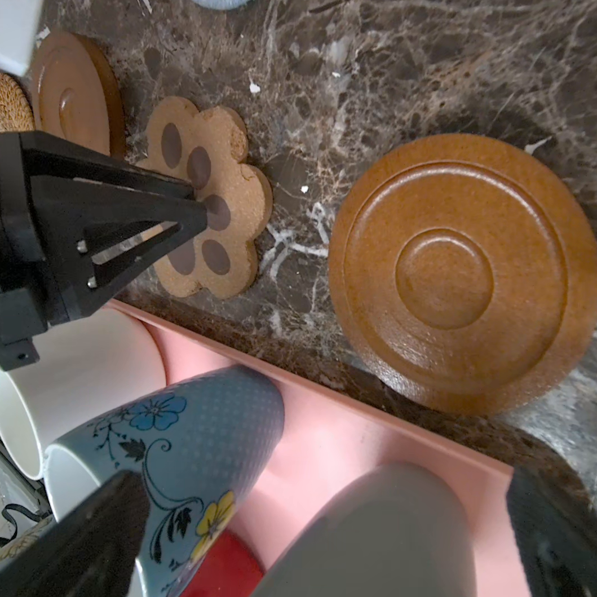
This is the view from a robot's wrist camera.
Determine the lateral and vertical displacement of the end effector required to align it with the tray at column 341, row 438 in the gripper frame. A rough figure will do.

It's 1 cm right and 9 cm down in the gripper's frame.

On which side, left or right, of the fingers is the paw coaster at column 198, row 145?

Left, no doubt.

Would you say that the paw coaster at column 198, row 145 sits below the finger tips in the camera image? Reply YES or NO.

NO.

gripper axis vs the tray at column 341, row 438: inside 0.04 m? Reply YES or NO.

NO

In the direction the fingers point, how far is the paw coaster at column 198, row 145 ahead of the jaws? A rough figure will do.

It's 17 cm.

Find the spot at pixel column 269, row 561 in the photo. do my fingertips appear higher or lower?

In the photo, the fingertips appear higher than the spot at pixel column 269, row 561.

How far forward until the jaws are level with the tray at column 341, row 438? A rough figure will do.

9 cm.

